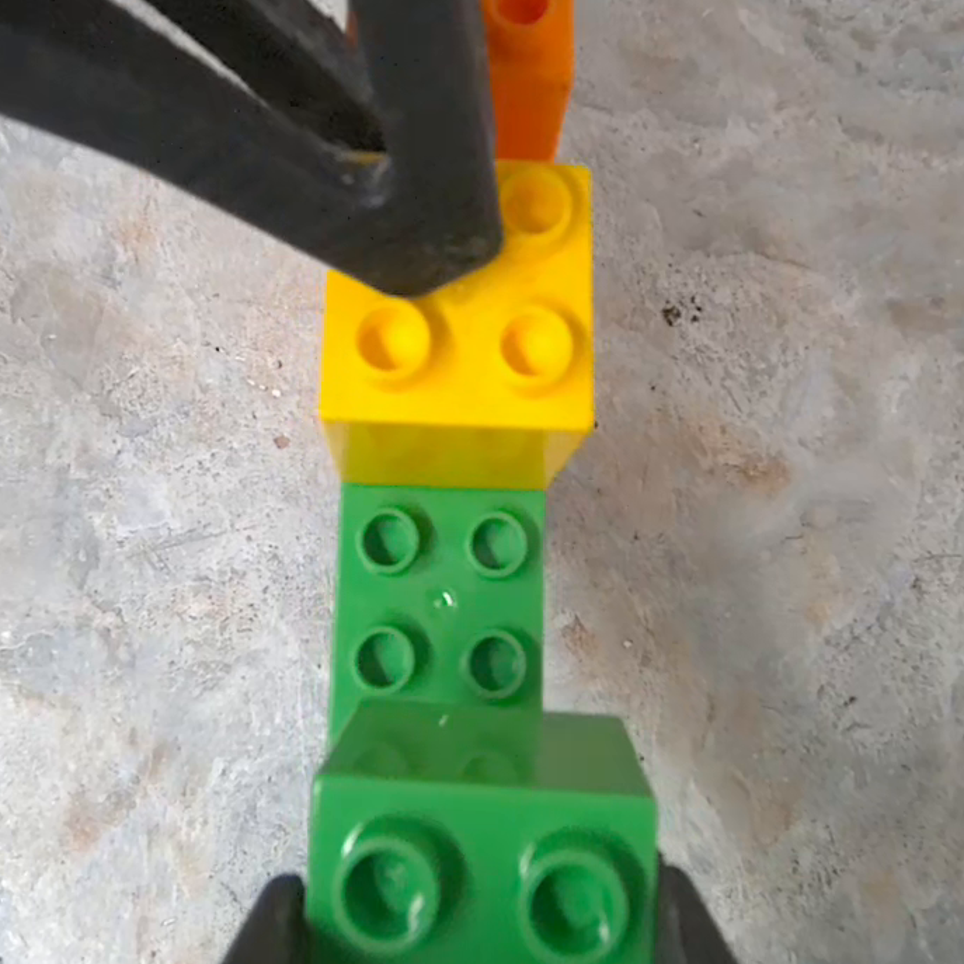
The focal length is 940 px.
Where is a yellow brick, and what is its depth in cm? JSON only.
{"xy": [456, 375], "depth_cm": 10.8}
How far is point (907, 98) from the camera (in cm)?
28.4
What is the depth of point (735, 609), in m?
0.24
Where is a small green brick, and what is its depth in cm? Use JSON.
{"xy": [484, 813], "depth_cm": 8.7}
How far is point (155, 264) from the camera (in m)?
0.26
